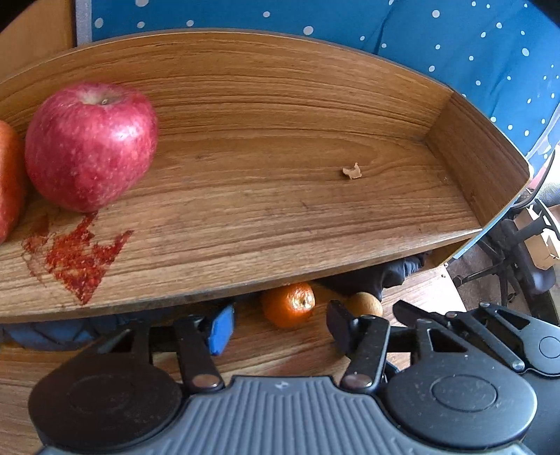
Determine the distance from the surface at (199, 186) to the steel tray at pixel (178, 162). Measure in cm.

The camera can't see the steel tray from here.

Is the camera more than 8 cm away from the shelf at pixel (280, 210)? Reply YES or NO.

YES.

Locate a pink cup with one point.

No pink cup in view, so I can't say.

Could you estimate how far the surface at (452, 417) is from the camera (cm)?

The z-distance from the camera to the surface at (452, 417) is 4.0 cm.

